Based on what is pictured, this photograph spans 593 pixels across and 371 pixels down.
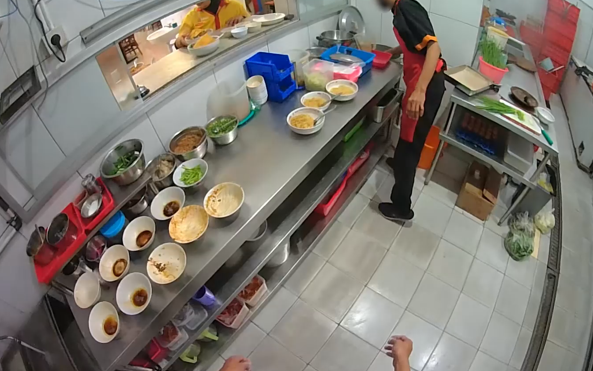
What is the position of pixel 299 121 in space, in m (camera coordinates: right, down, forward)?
(0.013, -0.291, 1.208)

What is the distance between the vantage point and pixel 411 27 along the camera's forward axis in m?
1.053

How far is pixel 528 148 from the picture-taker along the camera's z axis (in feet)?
3.907

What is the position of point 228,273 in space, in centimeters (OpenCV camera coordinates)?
(-30.0, 38.8, 113.8)

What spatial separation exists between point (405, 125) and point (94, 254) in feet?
5.280

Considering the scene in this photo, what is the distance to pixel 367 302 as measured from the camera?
1488 millimetres

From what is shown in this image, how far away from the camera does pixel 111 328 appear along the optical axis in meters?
0.664

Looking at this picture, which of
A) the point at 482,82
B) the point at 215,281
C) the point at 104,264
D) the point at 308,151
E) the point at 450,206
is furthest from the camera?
the point at 450,206

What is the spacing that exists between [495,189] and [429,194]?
0.539 meters

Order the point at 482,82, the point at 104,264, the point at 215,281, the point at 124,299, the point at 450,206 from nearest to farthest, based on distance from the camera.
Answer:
the point at 124,299 < the point at 104,264 < the point at 215,281 < the point at 482,82 < the point at 450,206

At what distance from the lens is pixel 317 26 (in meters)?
1.605

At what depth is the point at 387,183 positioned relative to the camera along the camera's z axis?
1.895m

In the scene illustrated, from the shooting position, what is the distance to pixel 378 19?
1803 mm

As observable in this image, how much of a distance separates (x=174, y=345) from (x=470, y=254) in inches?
72.91

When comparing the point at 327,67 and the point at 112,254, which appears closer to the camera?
the point at 112,254

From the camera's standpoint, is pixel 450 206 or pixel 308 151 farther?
pixel 450 206

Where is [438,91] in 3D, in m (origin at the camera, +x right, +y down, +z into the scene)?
(0.738, -0.494, 1.219)

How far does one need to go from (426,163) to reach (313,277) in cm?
119.0

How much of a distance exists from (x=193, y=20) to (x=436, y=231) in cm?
217.2

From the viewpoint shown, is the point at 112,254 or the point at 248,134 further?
the point at 248,134

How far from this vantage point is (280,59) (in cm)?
133.2

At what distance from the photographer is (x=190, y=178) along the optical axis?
1.071 metres

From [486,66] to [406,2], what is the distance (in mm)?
838
